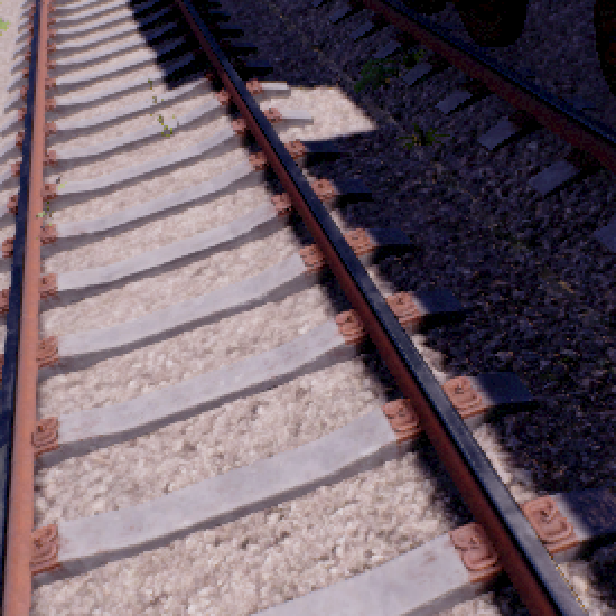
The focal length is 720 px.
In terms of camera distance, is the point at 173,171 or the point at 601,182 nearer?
the point at 601,182

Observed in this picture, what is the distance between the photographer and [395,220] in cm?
503

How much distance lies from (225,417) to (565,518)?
181 centimetres

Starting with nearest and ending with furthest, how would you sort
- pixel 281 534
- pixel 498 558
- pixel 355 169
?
pixel 498 558
pixel 281 534
pixel 355 169

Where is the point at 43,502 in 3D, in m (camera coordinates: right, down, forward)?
(-1.38, 1.02, 3.63)

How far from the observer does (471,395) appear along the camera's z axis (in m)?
3.40

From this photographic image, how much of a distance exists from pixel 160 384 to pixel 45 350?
81 centimetres

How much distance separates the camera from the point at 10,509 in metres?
3.35

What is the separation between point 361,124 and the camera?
6436 mm

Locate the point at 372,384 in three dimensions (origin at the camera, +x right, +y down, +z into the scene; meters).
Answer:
(0.34, 0.41, 3.82)

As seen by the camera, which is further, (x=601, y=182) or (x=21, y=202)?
(x=21, y=202)

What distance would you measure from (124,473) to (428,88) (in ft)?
14.8

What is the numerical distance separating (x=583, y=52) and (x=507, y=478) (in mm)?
4518

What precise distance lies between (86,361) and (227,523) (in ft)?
5.39

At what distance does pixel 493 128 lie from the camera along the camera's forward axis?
18.4 ft

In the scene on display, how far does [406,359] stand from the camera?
3.47 metres

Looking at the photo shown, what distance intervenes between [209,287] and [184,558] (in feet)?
6.80

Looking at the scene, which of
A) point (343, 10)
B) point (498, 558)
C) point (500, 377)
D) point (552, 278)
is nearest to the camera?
point (498, 558)

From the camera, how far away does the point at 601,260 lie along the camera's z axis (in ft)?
14.1

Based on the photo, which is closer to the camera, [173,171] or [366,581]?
[366,581]

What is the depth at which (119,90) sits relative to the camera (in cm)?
807

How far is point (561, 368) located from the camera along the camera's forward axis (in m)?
3.71

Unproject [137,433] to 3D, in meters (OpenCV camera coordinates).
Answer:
(-0.94, 0.70, 3.88)
